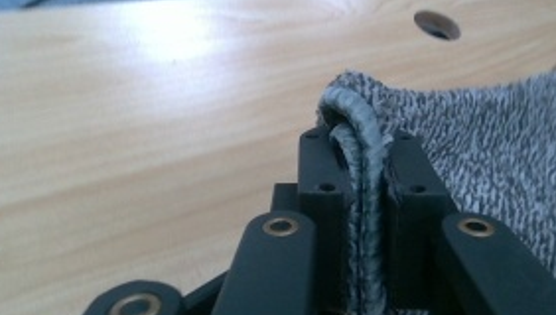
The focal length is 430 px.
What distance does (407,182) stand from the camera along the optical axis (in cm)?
8.4

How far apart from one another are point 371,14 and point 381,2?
0.096 ft

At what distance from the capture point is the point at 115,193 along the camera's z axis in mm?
238

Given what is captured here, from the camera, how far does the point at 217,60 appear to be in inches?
12.70

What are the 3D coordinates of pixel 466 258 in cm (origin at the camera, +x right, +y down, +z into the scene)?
(3.0, 1.6, 6.5)

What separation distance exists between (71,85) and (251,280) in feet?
0.859

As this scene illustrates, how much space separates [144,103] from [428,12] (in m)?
0.297

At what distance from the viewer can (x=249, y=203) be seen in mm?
244

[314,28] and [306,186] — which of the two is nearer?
[306,186]

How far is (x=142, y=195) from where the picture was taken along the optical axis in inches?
9.41

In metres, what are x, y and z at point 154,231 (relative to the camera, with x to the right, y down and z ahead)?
(-0.062, 0.038, 0.226)

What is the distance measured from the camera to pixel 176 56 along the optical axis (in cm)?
31.9

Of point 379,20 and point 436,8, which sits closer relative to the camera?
point 379,20

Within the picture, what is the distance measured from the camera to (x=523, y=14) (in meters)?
0.457

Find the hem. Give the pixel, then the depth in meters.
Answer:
(359, 144), 0.100 meters

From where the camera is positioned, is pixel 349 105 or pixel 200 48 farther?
pixel 200 48

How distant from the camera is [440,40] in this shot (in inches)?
15.37

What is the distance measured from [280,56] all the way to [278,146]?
9.4cm
